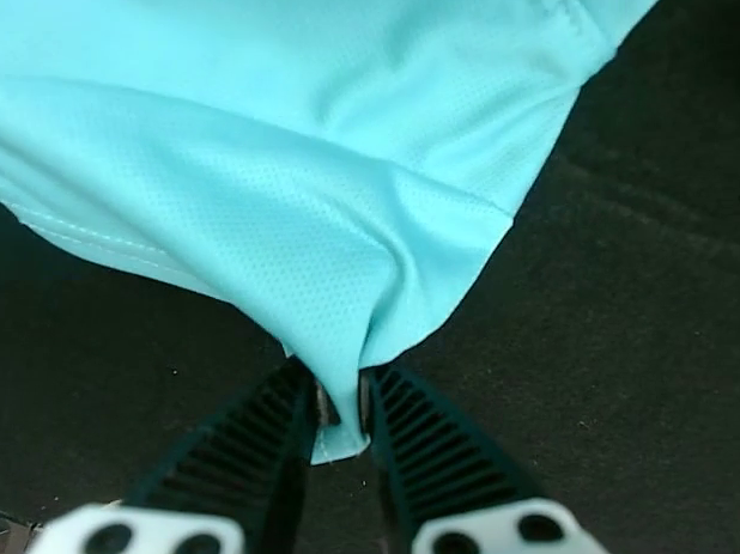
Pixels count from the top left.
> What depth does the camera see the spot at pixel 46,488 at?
around 0.241 m
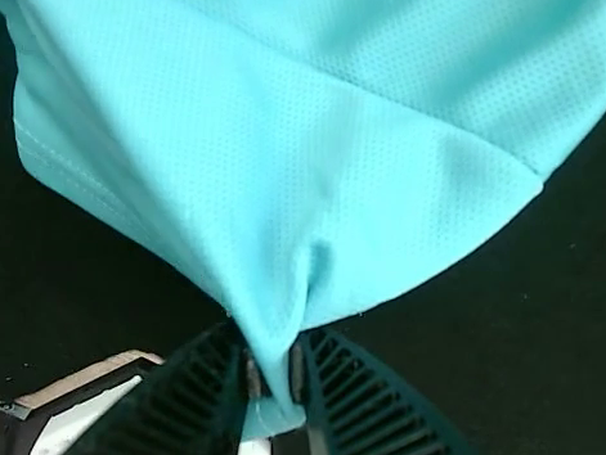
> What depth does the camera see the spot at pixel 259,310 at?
around 0.127 m
